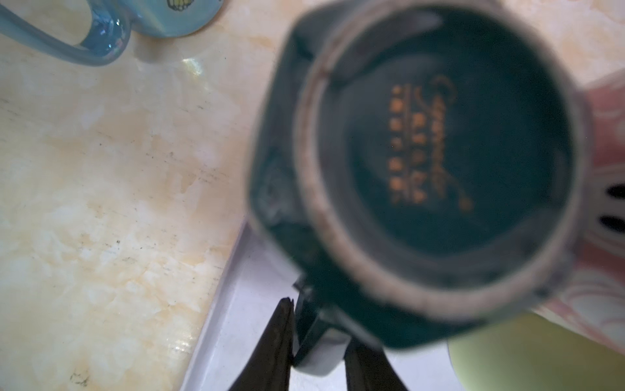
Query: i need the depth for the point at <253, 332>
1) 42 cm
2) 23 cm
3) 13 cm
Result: 3
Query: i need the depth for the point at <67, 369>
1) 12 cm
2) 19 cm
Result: 1
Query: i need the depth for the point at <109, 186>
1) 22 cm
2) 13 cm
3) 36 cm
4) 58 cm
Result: 2
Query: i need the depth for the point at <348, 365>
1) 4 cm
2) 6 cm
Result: 2
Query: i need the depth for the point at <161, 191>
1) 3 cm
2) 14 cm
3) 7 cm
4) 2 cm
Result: 2
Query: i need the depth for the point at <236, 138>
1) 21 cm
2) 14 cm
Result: 2
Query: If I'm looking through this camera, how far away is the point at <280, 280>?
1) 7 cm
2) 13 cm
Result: 2
